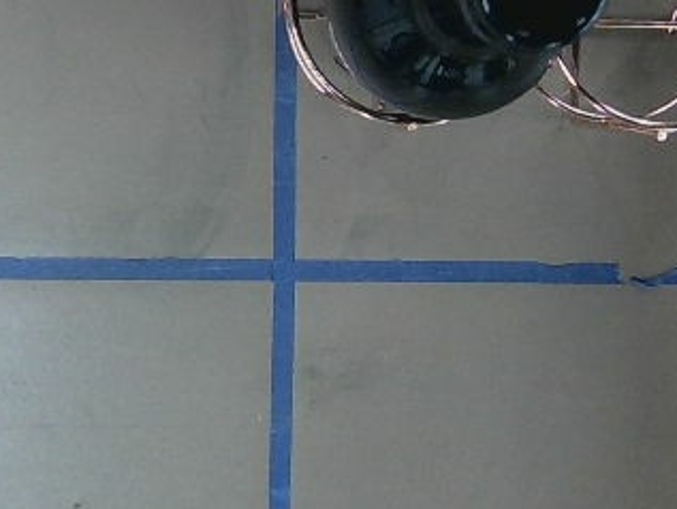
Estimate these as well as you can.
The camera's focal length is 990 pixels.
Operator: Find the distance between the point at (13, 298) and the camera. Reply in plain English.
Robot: Looks like 448 millimetres.
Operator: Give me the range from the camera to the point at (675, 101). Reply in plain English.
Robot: Somewhere near 420 millimetres.
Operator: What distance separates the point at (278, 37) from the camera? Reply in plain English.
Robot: The point at (278, 37) sits about 437 millimetres away.
